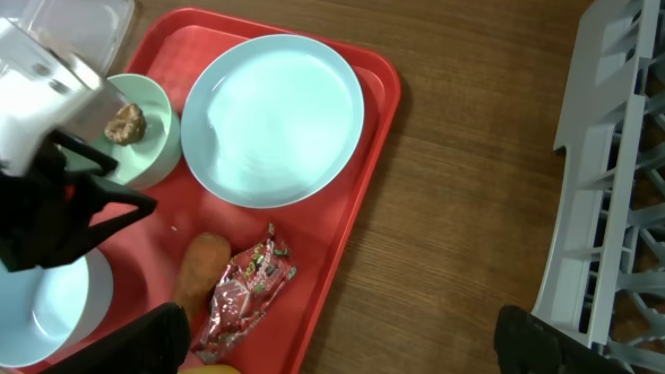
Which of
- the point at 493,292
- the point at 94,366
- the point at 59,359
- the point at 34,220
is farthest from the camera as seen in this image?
the point at 59,359

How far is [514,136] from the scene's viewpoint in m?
0.343

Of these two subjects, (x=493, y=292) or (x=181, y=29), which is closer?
(x=493, y=292)

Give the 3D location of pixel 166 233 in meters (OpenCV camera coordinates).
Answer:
(-0.164, 0.046, 0.366)

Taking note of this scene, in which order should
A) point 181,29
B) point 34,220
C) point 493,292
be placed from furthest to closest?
1. point 181,29
2. point 493,292
3. point 34,220

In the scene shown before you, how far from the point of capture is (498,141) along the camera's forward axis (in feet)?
1.129

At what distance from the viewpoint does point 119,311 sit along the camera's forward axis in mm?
352

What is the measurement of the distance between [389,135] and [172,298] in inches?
9.83

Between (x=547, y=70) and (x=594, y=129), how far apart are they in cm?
10.9

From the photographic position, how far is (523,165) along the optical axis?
0.334m

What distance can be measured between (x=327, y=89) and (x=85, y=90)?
0.214m

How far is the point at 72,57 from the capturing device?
8.73 inches

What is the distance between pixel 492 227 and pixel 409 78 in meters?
0.169

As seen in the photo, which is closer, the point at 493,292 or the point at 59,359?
the point at 493,292

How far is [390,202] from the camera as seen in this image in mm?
344

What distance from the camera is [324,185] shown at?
1.089 ft

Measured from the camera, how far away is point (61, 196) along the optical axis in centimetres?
22.8

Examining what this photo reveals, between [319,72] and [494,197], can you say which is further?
[319,72]

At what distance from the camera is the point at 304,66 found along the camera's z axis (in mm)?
387

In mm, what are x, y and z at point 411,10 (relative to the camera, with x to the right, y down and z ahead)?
(86, -192, 396)

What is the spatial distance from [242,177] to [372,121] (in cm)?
14.0

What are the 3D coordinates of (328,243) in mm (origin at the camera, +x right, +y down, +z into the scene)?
(-3, 52, 339)

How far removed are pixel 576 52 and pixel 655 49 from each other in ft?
0.197
